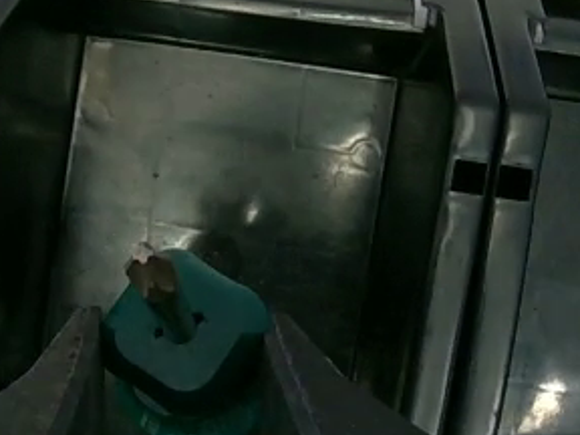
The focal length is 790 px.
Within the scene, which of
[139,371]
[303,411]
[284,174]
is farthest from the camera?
[284,174]

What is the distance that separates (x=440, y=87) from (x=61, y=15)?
10.2 cm

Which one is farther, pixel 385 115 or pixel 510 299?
pixel 385 115

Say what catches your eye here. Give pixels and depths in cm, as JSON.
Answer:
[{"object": "black organiser tray", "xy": [454, 184], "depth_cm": 17.6}, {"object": "stubby green screwdriver", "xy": [184, 349], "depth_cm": 13.5}]

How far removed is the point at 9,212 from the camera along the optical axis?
195 millimetres

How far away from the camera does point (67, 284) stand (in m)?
0.243

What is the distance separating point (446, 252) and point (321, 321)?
8.0cm

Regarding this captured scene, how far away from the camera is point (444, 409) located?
0.571 feet

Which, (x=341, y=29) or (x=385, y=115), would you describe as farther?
(x=385, y=115)

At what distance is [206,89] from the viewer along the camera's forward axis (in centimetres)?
24.4

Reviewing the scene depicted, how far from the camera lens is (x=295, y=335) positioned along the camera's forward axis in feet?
0.428

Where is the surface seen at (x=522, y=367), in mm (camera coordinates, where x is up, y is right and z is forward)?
(-46, 70, 253)

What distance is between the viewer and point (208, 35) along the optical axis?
230 millimetres

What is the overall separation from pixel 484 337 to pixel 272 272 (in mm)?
87

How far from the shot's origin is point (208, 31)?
225 mm

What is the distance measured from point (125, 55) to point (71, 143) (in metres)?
0.032

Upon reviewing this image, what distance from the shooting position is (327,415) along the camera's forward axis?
9.5 centimetres

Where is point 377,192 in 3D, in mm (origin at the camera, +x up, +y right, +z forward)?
(8, 26, 248)
